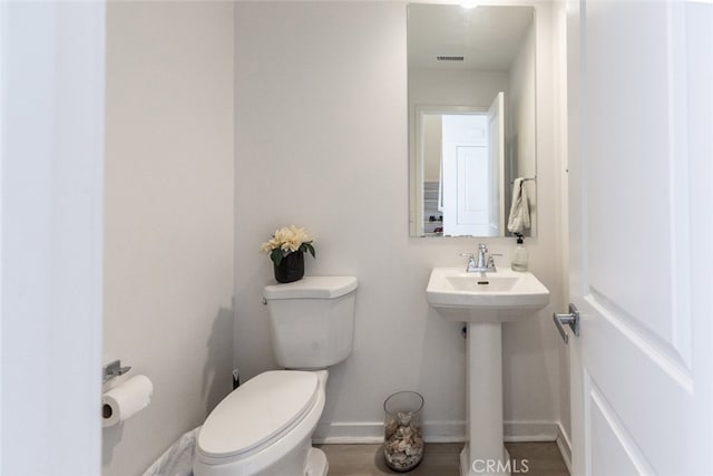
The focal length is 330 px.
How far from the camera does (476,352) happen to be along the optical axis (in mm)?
1303

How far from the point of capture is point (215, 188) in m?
1.51

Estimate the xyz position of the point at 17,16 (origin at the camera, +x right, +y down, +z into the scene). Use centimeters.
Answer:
(-25, -17, 25)

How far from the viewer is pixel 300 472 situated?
117cm

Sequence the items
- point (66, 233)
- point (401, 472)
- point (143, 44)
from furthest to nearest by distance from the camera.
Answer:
1. point (401, 472)
2. point (143, 44)
3. point (66, 233)

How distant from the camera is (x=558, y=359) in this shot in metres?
1.57

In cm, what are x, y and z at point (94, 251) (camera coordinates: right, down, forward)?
(-24, 1, 30)

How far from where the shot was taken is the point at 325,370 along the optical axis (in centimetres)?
147

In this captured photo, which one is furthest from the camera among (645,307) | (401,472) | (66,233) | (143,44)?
(401,472)

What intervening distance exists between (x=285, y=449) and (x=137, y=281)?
686 mm

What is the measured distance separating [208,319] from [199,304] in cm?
10

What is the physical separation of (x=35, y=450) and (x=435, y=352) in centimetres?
156

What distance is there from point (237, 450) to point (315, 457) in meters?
0.69

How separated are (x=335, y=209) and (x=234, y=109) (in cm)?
71

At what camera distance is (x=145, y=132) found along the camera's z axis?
1.08m

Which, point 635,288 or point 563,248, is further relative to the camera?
point 563,248

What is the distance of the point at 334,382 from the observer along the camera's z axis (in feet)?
5.37

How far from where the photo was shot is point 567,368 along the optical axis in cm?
146

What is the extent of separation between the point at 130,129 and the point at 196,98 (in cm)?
42

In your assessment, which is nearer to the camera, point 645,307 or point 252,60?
point 645,307

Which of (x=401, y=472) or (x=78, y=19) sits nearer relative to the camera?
(x=78, y=19)

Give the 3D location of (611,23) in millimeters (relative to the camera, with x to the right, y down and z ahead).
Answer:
(415, -348, 540)

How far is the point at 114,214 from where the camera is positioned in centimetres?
96
